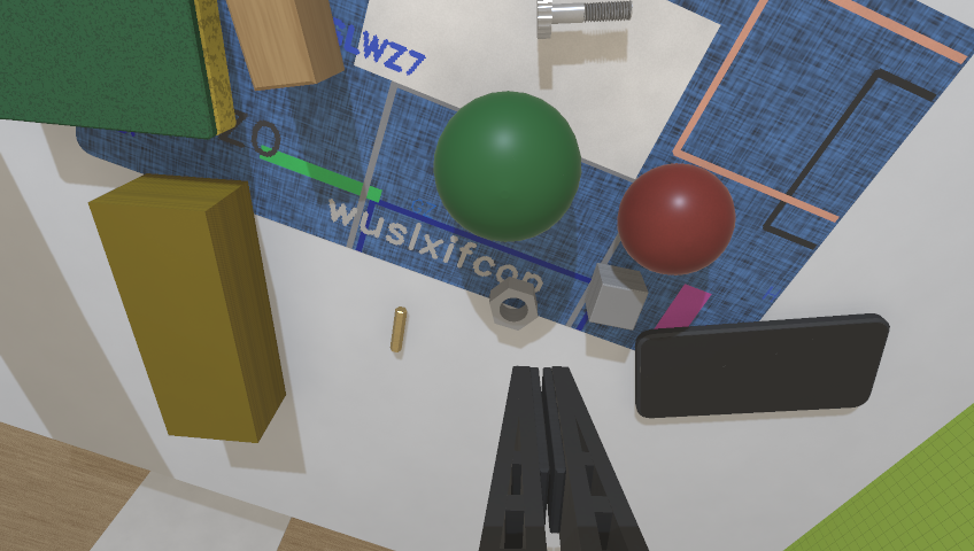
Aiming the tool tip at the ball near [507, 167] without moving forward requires 0.6 cm left and 2.4 cm up.
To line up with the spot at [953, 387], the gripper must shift right.
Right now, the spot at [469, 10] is 18.9 cm from the gripper tips.
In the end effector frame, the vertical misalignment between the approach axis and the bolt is 7.6 cm up.
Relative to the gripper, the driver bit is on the left.
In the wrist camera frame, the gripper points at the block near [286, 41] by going up.
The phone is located 24.7 cm from the end effector's fingertips.
